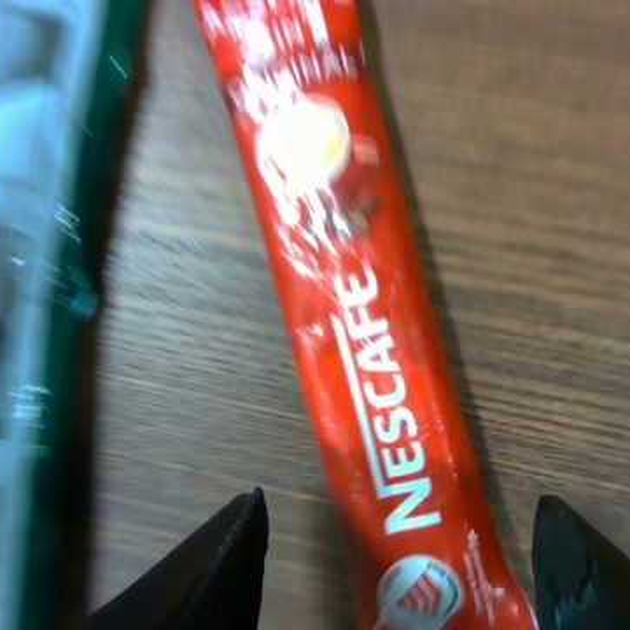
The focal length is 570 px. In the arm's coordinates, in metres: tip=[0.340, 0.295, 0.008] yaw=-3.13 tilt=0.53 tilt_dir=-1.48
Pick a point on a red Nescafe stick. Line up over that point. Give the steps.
Red Nescafe stick: pixel (354, 352)
Going straight down, the gripper lands at: (399, 513)
Gap right in the image ~ -0.009 m
Gap up in the image ~ 0.028 m
Image right, in the arm's axes = (cos(yaw), sin(yaw)) = (cos(-3.13), sin(-3.13)) = (-1.000, -0.012)
Image up, in the arm's axes = (-sin(yaw), cos(yaw)) = (0.012, -1.000)
Move = gap right * image right + gap up * image up = -0.009 * (-1.000, -0.012) + 0.028 * (0.012, -1.000) = (0.009, -0.028) m
New position = tip + move = (0.340, 0.295) + (0.009, -0.028) = (0.349, 0.267) m
Length of the move = sqrt(0.009**2 + (-0.028)**2) = 0.029 m
Lined up before moving (within 0.02 m)? 0.029 >= 0.02, so no
